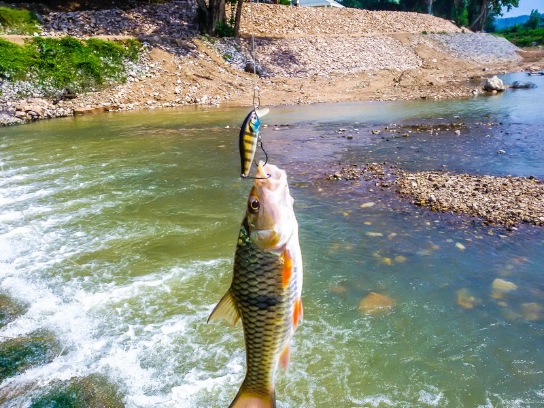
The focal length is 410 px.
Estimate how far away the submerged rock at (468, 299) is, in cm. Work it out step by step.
Edge pixels: (456, 301), (477, 301)
True size ≈ 27.9 cm
Size in pixels = 477 − 456 = 21 px
Distance from the camera = focal length × true size / size in pixels = 410 × 27.9 / 21 = 544.7 cm
